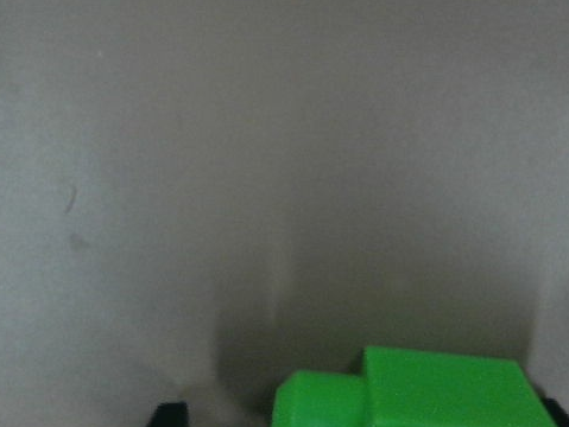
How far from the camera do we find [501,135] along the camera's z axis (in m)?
0.127

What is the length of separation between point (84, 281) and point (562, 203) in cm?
12.0

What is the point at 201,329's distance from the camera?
145 millimetres

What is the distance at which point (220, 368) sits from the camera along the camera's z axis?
0.484 feet

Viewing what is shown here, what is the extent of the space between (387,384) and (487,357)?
0.035 meters

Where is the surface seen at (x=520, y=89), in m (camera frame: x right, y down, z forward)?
(0.054, -0.028, 0.124)

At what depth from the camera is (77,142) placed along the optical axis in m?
0.135

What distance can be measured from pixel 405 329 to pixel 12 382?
10.7 centimetres

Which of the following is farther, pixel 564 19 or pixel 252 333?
pixel 252 333

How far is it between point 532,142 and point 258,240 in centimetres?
6.9

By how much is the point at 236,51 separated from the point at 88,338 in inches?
3.29

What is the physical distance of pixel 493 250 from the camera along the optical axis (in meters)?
0.134

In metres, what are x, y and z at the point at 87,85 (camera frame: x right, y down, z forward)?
(-0.046, -0.030, 0.131)

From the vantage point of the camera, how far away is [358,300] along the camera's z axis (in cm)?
14.0

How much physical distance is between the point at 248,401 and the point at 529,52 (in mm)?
112

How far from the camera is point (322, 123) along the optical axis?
12.9 centimetres

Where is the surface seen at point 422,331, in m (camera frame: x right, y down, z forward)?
(0.036, 0.030, 0.141)

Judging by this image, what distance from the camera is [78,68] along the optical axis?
130mm

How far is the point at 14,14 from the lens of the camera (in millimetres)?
128

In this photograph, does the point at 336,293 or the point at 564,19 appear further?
the point at 336,293
